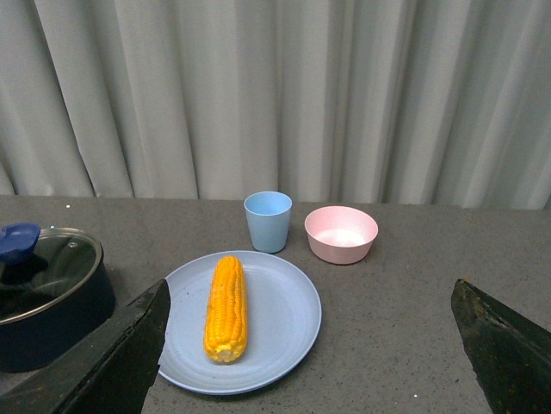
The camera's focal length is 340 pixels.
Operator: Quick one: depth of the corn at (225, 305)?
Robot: about 16.0 in
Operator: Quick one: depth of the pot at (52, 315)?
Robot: about 14.5 in
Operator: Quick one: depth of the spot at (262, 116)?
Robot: about 25.5 in
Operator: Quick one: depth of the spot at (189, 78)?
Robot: about 24.7 in
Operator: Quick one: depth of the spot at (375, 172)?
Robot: about 27.6 in
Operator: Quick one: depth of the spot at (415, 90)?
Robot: about 25.2 in
